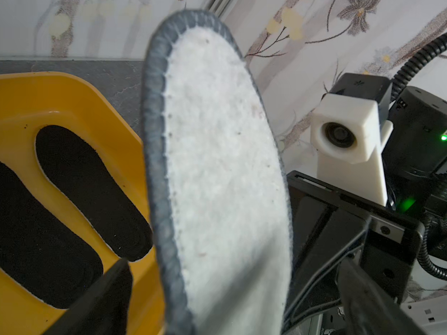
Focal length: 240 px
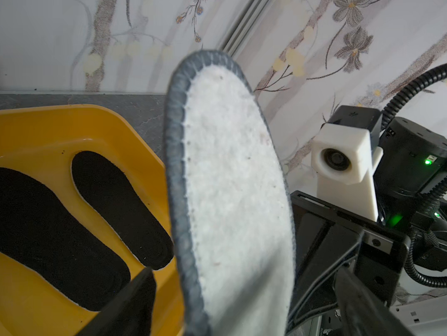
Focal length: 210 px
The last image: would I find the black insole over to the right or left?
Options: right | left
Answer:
left
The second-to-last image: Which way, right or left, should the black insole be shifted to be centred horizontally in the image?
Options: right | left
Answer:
right
